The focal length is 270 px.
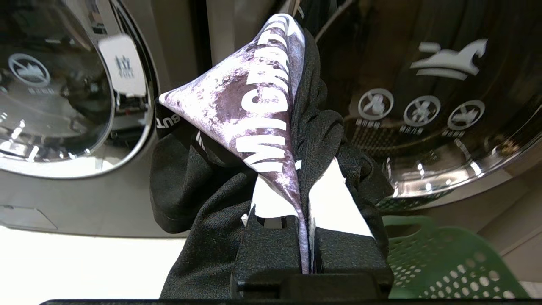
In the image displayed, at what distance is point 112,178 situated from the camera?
62.4 cm

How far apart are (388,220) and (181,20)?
0.488 m

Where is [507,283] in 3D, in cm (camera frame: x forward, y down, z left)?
(51.5, 24.5, -43.9)

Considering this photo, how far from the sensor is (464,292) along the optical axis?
1.947 feet

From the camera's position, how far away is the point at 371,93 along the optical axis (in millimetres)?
423

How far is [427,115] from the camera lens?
0.446 m

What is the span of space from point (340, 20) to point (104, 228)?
82.5 cm

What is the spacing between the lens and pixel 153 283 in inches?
29.93

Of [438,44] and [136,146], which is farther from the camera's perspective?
[136,146]

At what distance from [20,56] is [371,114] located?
560 millimetres

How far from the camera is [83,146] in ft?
1.806

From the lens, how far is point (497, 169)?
1.663 feet

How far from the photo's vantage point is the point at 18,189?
0.667m

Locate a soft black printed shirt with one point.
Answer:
(236,140)

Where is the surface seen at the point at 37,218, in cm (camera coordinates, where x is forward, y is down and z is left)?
(77.0, 18.7, 66.0)

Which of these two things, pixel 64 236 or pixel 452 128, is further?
pixel 64 236

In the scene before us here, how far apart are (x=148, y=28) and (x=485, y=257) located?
0.735 metres

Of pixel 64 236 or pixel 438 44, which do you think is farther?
pixel 64 236
